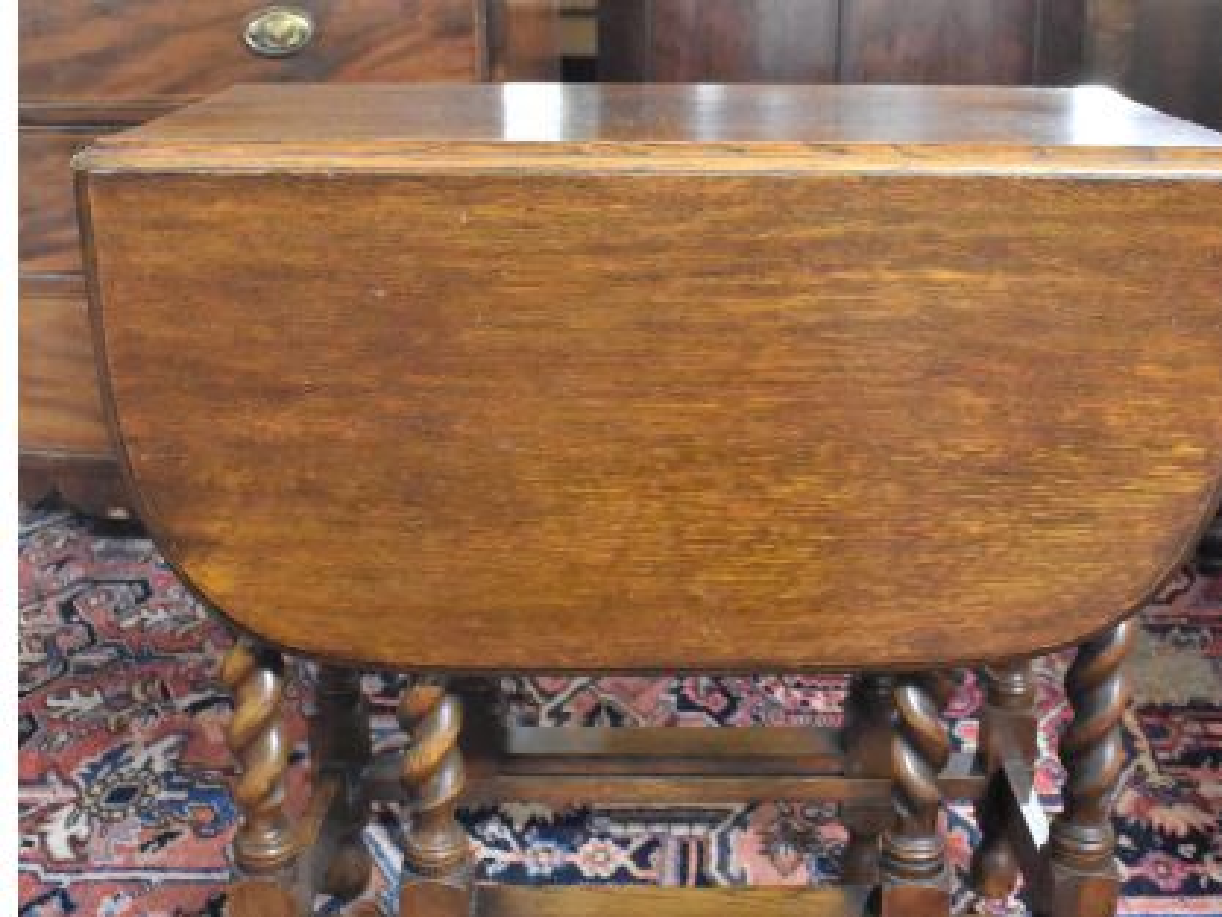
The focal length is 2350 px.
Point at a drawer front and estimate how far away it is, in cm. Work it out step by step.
Pixel: (57, 373)
Endpoints: (45, 285), (68, 449)
Size in pixels = √((68 - 45)² + (449 - 285)²) = 166 px
Physical size ≈ 19.9 cm
Distance = focal length · physical size / size in pixels = 2350 · 19.9 / 166 = 281.7 cm
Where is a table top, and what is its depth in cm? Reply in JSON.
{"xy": [675, 127], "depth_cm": 171.9}
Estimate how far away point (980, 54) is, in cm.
289.6
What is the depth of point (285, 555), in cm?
171.7
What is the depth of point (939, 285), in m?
1.639
